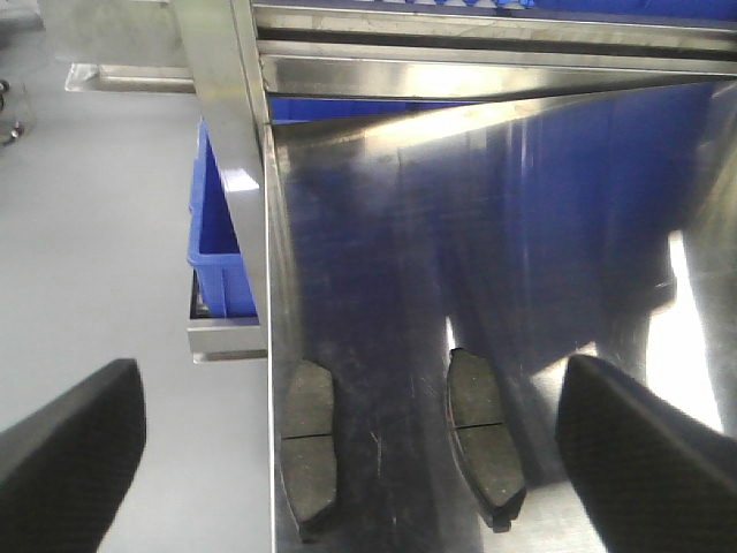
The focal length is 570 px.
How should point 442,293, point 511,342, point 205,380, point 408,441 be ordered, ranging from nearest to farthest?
point 408,441 < point 511,342 < point 442,293 < point 205,380

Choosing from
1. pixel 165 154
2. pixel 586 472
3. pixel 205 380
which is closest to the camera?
pixel 586 472

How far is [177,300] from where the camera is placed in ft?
4.647

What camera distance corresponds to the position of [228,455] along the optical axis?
3.772 feet

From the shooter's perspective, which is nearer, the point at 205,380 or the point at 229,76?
the point at 229,76

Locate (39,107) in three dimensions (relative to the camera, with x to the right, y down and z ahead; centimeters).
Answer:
(-109.8, -49.9, 199.3)

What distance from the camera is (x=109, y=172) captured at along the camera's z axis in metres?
1.755

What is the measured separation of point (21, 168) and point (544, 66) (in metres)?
1.714

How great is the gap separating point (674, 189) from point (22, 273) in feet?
4.987

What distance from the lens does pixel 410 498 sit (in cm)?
32.6

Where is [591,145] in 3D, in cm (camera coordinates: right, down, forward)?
(22.2, -10.0, 54.0)

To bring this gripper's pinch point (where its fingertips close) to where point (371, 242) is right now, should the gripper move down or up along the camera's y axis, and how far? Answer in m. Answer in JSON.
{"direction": "up", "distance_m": 0.037}

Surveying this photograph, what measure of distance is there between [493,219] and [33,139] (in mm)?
1849

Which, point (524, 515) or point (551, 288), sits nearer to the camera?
point (524, 515)

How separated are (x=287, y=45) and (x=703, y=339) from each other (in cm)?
42.4

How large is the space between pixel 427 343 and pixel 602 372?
289 mm

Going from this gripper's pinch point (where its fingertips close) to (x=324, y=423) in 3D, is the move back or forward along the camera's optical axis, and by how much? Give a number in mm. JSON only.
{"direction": "forward", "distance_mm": 232}

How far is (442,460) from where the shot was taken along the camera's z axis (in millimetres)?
340

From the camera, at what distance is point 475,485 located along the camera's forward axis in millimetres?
328

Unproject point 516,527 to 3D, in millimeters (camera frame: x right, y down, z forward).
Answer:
(88, 151, 314)

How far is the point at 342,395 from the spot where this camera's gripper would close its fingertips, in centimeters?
25.8

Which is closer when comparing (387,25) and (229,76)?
(229,76)

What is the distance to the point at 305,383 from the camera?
1.221 feet

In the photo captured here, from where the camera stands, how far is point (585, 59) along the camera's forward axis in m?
0.602

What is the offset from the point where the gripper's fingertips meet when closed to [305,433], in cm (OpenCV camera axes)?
(-3.1, 8.2, 22.8)

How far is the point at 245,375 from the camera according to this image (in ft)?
4.146

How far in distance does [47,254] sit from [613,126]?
4.787 ft
